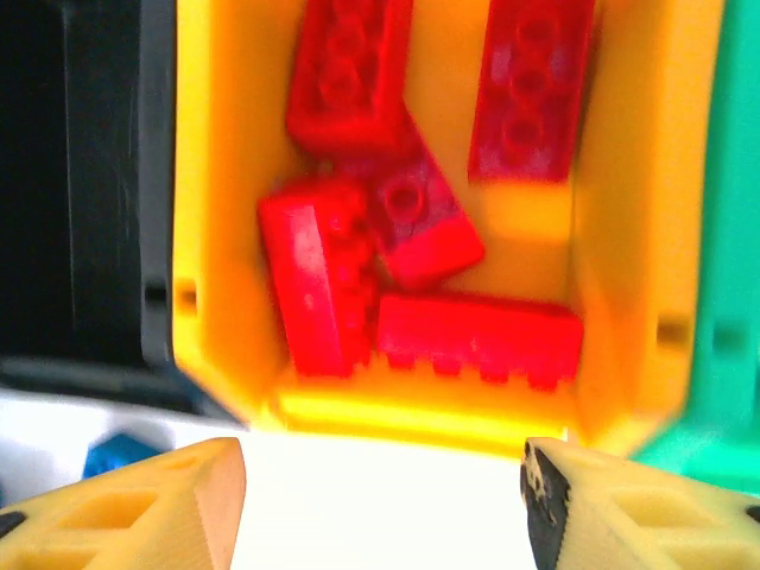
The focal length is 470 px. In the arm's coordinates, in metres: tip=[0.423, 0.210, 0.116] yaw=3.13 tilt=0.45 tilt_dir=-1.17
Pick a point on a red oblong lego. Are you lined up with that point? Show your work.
Red oblong lego: at (537, 38)
Where the gripper would land: (415, 385)
Gap right in the image ≈ 0.039 m
Gap up in the image ≈ 0.110 m
Image right, in the arm's axes = (cos(yaw), sin(yaw)) = (cos(3.13), sin(3.13)) = (-1.000, 0.012)
Image up, in the arm's axes = (-sin(yaw), cos(yaw)) = (-0.012, -1.000)
Move = gap right * image right + gap up * image up = 0.039 * (-1.000, 0.012) + 0.110 * (-0.012, -1.000) = (-0.040, -0.110) m
New position = tip + move = (0.423, 0.210) + (-0.040, -0.110) = (0.383, 0.100) m
Length of the move = sqrt((-0.040)^2 + (-0.110)^2) = 0.117 m
Lined up (within 0.02 m)? 0.117 >= 0.02, so no
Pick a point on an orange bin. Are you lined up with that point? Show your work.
Orange bin: at (602, 244)
Where the gripper would land: (415, 385)
Gap right in the image ≈ 0.054 m
Gap up in the image ≈ 0.045 m
Image right, in the arm's axes = (cos(yaw), sin(yaw)) = (cos(3.13), sin(3.13)) = (-1.000, 0.012)
Image up, in the arm's axes = (-sin(yaw), cos(yaw)) = (-0.012, -1.000)
Move = gap right * image right + gap up * image up = 0.054 * (-1.000, 0.012) + 0.045 * (-0.012, -1.000) = (-0.055, -0.044) m
New position = tip + move = (0.423, 0.210) + (-0.055, -0.044) = (0.368, 0.166) m
Length of the move = sqrt((-0.055)^2 + (-0.044)^2) = 0.070 m
Lined up (within 0.02 m)? 0.070 >= 0.02, so no
